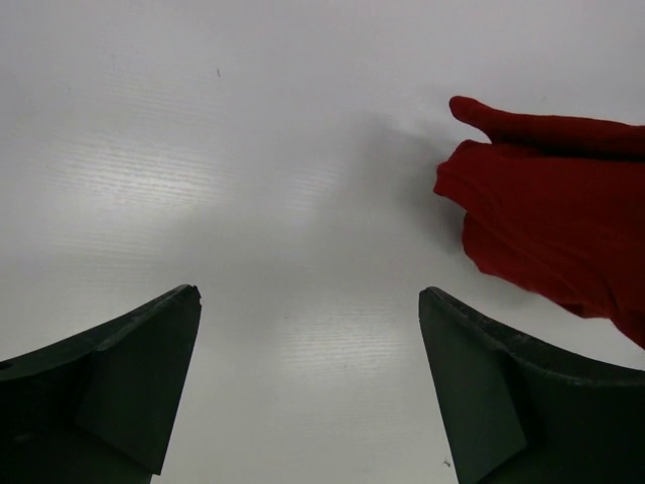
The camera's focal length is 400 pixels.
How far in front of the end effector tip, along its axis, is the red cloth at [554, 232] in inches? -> 2.9
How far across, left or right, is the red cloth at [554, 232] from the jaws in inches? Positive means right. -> 5.7
